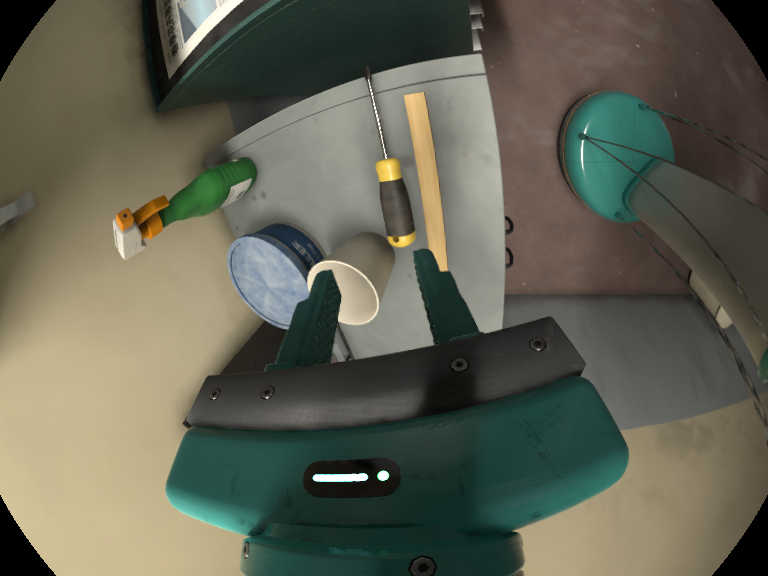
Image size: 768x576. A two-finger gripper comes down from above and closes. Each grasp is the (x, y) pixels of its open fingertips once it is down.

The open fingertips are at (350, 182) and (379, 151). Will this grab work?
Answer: No

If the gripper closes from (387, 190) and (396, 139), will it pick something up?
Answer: No

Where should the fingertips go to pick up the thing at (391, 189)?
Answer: [[370, 157], [407, 150]]

